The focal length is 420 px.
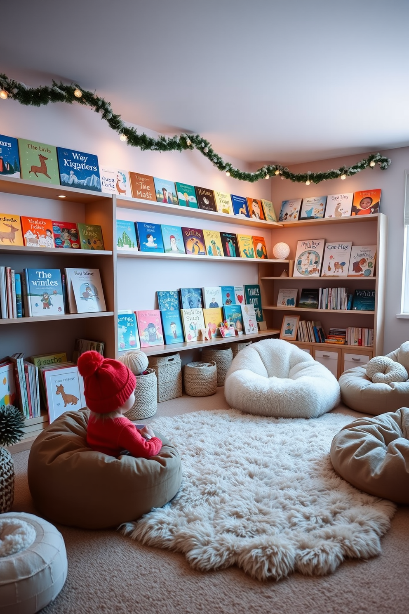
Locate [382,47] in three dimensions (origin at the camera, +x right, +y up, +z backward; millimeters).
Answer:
(1011, 1469, -2373)

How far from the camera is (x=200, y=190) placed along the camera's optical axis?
13.5 feet

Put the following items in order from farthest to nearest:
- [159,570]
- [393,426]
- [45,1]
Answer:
[393,426] > [45,1] > [159,570]

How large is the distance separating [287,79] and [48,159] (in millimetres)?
1685

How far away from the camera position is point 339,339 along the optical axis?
4.49m

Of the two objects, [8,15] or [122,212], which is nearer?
[8,15]

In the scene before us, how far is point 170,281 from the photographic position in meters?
3.99

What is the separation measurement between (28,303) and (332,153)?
3475mm

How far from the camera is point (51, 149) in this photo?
113 inches

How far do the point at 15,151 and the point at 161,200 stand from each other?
4.39 feet

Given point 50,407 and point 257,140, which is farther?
point 257,140

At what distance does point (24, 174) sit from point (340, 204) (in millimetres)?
3218

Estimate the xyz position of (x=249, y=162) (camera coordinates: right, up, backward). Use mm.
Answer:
(518, 1659, -4805)

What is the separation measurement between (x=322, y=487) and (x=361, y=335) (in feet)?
8.39

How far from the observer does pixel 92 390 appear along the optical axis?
1.83 metres

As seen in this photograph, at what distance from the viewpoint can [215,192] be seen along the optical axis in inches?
169

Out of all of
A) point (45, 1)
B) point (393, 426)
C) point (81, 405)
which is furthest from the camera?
point (81, 405)

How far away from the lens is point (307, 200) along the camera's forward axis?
479 cm

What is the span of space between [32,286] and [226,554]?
1939 mm

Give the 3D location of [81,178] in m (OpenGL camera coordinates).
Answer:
(-0.88, 0.92, -3.01)

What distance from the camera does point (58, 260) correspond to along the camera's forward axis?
307 centimetres

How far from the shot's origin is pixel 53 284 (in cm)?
281

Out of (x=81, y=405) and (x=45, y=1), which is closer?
(x=45, y=1)
